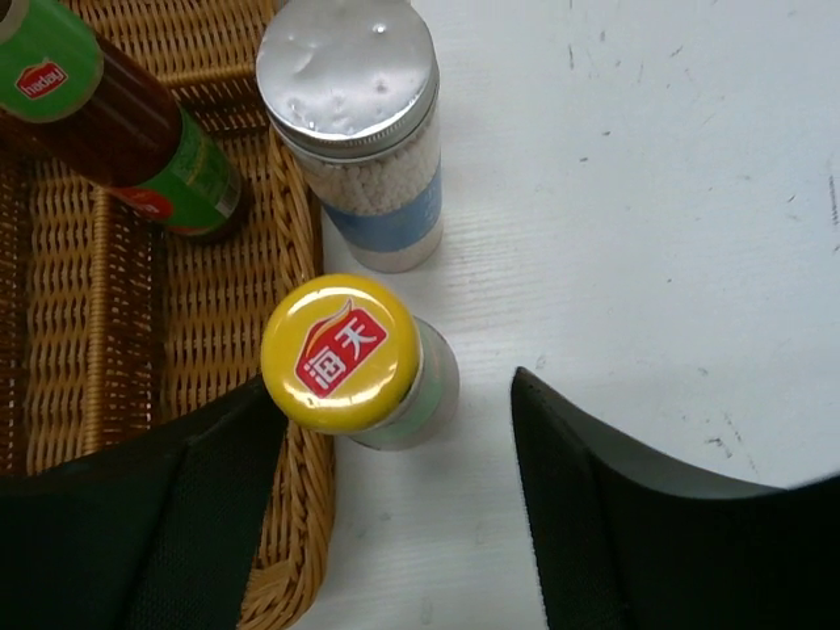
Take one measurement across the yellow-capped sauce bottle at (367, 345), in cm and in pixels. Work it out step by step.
Actual span: about 3.1 cm
Edges: (341, 434), (385, 288)
Span in pixels = sqrt((385 - 341)^2 + (434 - 288)^2) = 152 px
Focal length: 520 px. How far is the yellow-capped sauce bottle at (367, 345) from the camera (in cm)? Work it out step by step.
Depth = focal length * actual span / span in pixels = 520 * 3.1 / 152 = 10.6 cm
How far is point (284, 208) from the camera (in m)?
0.247
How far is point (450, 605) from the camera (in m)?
0.267
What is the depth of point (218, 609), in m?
0.097
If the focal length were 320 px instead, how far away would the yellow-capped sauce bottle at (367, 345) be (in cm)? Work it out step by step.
Depth = focal length * actual span / span in pixels = 320 * 3.1 / 152 = 6.5 cm
